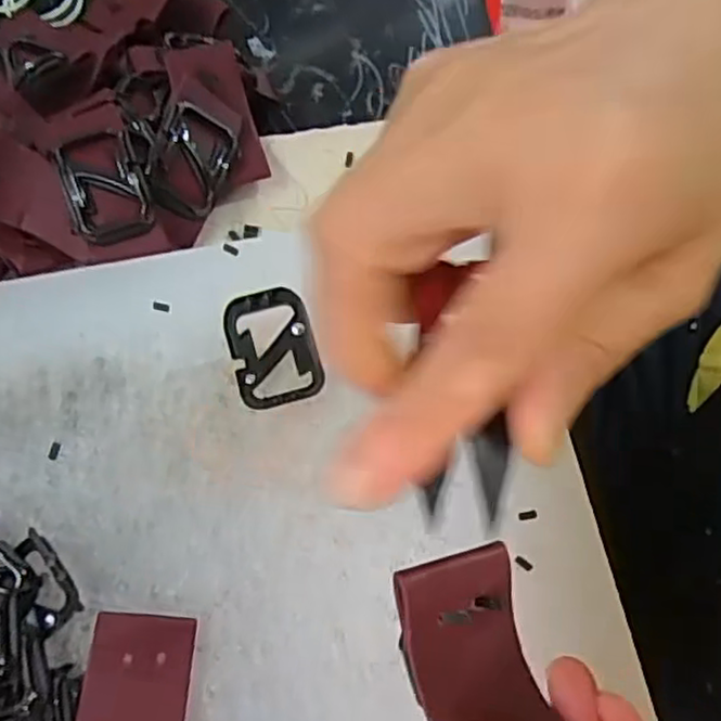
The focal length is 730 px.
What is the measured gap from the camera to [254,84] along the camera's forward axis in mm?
323

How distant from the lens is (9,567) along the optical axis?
20.6cm

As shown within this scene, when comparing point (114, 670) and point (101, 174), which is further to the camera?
point (101, 174)

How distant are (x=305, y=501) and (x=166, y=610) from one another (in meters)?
0.051

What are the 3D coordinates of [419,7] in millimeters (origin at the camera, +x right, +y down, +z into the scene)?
(28, -167, 363)

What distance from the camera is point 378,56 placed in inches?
13.73

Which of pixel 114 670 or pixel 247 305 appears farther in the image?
pixel 247 305

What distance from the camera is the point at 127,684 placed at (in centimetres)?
19.1

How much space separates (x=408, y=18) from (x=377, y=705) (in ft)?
1.003

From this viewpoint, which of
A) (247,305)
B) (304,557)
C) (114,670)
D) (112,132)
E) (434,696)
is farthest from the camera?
(112,132)

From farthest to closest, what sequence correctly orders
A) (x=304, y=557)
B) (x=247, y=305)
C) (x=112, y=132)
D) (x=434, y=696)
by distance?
(x=112, y=132) > (x=247, y=305) > (x=304, y=557) > (x=434, y=696)

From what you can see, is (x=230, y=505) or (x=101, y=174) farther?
(x=101, y=174)

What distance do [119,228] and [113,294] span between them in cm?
2.5

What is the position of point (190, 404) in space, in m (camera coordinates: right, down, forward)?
(-0.055, 0.015, 0.237)

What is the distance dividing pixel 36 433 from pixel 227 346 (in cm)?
6.6

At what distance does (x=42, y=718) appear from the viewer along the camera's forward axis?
7.36 inches

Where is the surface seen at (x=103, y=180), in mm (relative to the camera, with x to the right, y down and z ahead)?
(-88, -61, 261)

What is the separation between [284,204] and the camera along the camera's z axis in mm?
293

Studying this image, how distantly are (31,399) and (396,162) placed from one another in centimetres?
15.8

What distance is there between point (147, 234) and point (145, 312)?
0.103 feet

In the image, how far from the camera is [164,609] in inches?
8.26

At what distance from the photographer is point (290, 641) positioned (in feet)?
0.674

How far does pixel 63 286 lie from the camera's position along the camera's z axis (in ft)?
0.840
